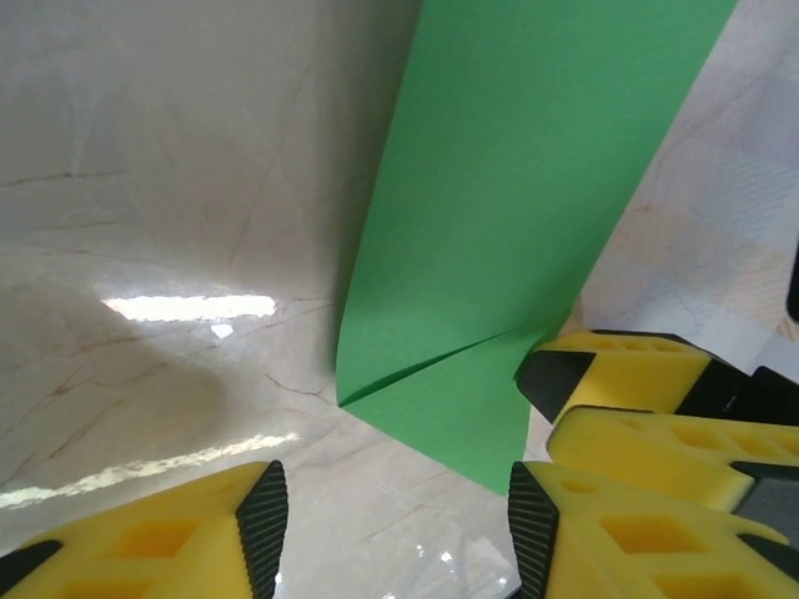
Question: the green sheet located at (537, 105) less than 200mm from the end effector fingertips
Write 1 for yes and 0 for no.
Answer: 1

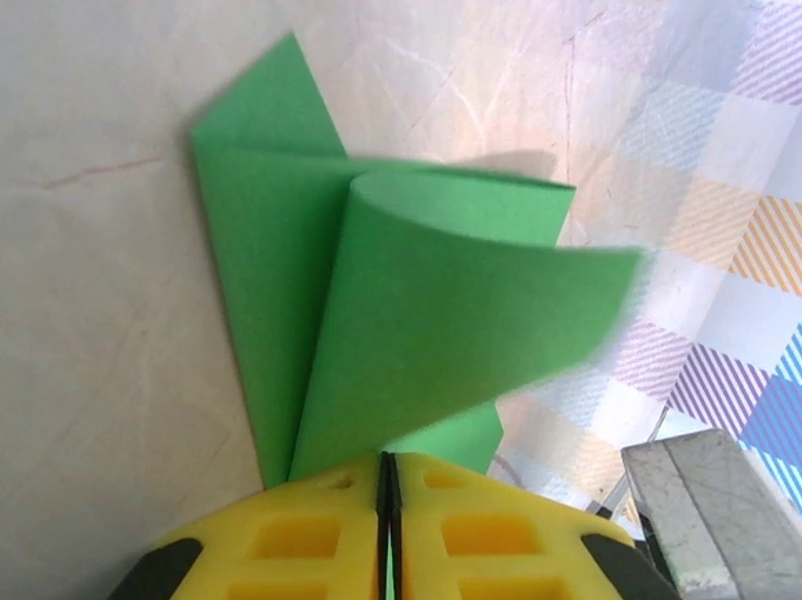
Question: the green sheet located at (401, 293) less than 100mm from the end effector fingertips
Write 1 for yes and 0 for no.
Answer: 1

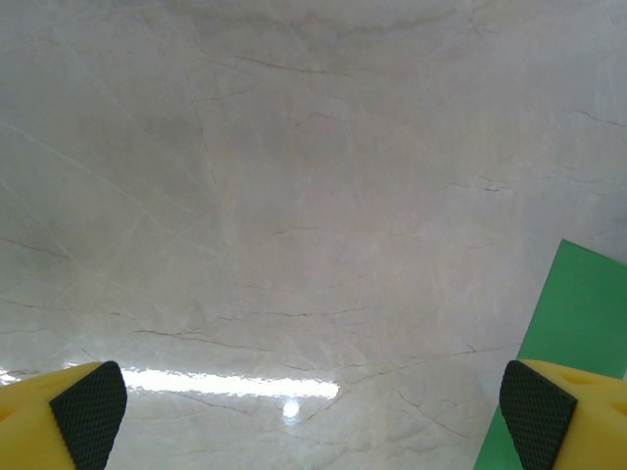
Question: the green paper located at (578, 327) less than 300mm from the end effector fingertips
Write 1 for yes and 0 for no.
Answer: 1

